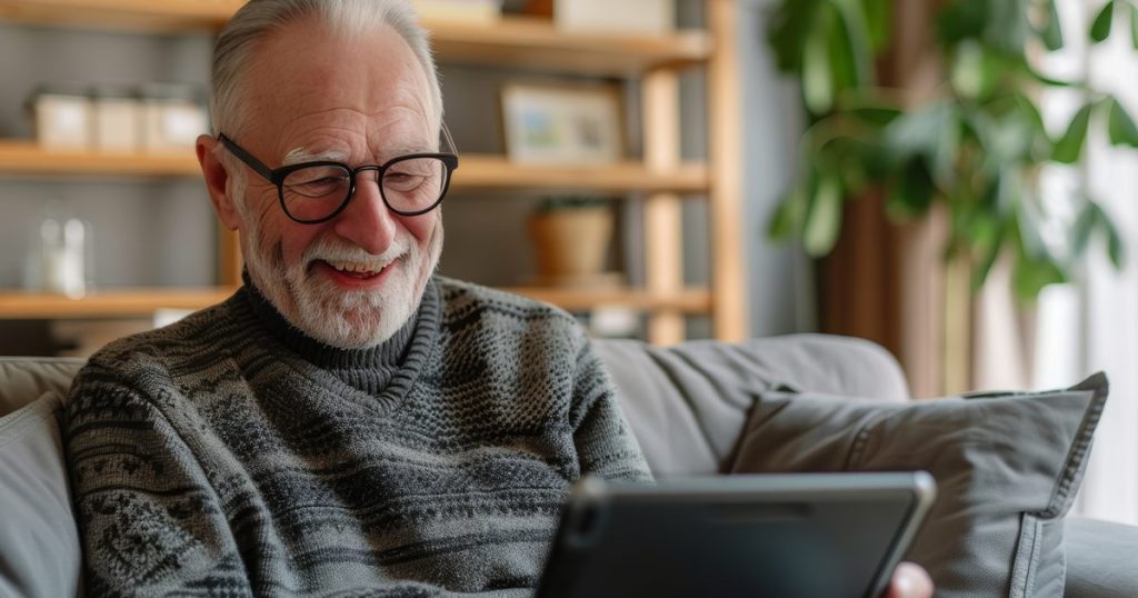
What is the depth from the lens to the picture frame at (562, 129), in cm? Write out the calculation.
Opposite edges: (502, 125), (623, 125)
Real size across the line of sight ~ 33.1 cm
Apparent size = 623 - 502 = 121 px
Focal length ~ 1260 px
Depth = focal length * real size / apparent size = 1260 * 33.1 / 121 = 344.7 cm
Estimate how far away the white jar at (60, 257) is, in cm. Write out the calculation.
Opposite edges: (71, 217), (71, 297)
Real size across the line of sight ~ 18.9 cm
Apparent size = 297 - 217 = 80 px
Depth = focal length * real size / apparent size = 1260 * 18.9 / 80 = 297.7 cm
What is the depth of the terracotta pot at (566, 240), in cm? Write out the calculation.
Opposite edges: (529, 234), (613, 234)
Real size across the line of sight ~ 22.2 cm
Apparent size = 613 - 529 = 84 px
Depth = focal length * real size / apparent size = 1260 * 22.2 / 84 = 333.0 cm
